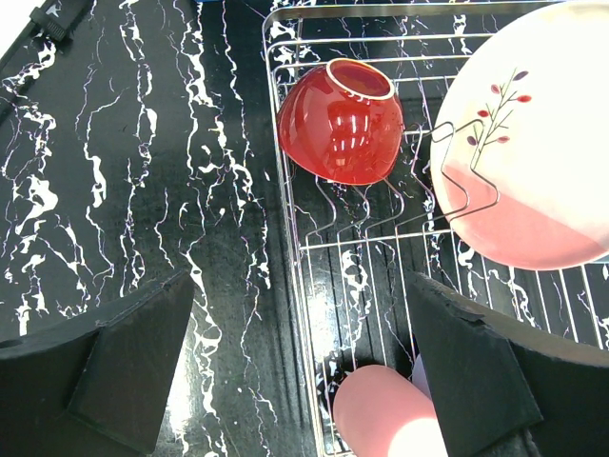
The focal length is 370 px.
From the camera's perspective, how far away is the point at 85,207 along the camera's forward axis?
1.185ft

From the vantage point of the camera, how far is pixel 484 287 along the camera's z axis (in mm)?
403

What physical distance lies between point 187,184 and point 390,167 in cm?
20.2

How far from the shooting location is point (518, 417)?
0.075 meters

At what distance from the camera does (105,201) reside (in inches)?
14.34

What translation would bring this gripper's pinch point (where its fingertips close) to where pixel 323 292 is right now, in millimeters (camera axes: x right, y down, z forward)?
(19, 43, 230)

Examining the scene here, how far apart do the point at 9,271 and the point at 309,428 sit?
32.1cm

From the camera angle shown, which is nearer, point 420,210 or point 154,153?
point 154,153

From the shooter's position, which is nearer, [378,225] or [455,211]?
[455,211]

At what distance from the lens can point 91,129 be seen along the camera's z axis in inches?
14.71

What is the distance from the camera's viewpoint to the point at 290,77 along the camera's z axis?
1.348 ft

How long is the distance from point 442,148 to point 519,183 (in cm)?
9.2

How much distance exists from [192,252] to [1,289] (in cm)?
17.6

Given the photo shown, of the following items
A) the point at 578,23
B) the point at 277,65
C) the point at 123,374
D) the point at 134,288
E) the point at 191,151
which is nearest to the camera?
the point at 123,374

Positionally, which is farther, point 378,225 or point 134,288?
point 378,225

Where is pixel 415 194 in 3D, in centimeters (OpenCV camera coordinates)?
(12.0, -4.1, 40.8)

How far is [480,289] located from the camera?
40.2 cm

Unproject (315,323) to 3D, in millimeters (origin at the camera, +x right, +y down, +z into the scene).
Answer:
(10, 92, 374)

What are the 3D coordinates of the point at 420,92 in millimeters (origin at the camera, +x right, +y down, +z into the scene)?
(133, -162, 429)

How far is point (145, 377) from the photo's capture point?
103 mm

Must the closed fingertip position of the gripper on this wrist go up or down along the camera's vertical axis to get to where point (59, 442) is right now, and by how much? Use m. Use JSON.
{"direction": "down", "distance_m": 0.021}

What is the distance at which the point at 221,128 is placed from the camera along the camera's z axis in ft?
1.284

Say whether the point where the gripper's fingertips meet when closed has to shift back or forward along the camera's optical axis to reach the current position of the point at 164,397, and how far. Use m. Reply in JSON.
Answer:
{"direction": "back", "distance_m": 0.031}

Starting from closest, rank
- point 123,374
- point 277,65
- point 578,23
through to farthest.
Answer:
point 123,374 → point 578,23 → point 277,65

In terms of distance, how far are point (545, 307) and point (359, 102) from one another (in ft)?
1.042

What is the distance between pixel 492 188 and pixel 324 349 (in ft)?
0.725

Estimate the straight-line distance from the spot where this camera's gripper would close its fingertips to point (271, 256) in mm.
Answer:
231
